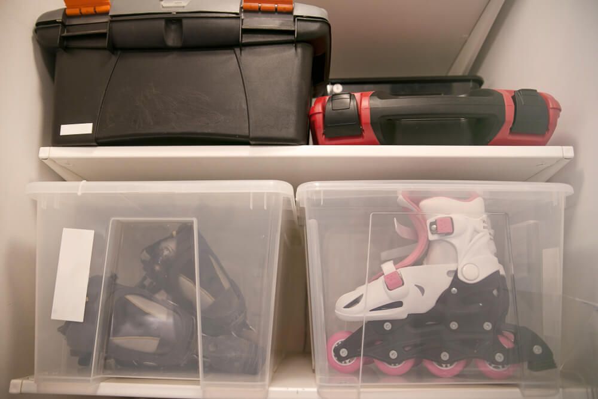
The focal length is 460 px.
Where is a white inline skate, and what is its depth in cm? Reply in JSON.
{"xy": [438, 302], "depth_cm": 64.1}
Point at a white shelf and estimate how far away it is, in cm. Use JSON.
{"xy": [305, 163], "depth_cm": 72.4}
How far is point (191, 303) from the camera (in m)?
0.657
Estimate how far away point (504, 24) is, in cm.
90.1
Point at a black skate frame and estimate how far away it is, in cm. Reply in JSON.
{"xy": [458, 339], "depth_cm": 63.8}
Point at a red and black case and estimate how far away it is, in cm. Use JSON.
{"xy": [435, 119], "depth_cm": 70.5}
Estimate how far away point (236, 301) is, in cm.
65.2
